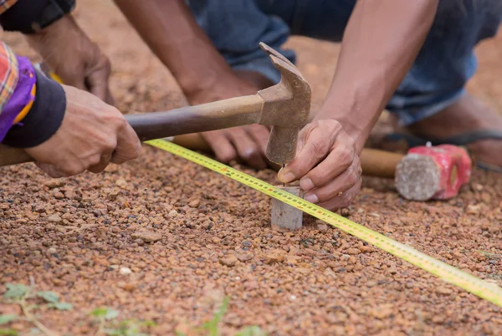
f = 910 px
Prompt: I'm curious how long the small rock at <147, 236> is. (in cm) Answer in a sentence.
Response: I'd guess 2.7 centimetres.

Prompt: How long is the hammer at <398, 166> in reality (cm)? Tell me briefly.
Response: Around 32.7 centimetres, longest side.

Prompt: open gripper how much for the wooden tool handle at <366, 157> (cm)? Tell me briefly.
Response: roughly 2.6 centimetres

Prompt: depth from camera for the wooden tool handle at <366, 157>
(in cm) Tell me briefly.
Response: 102.3 centimetres from the camera.

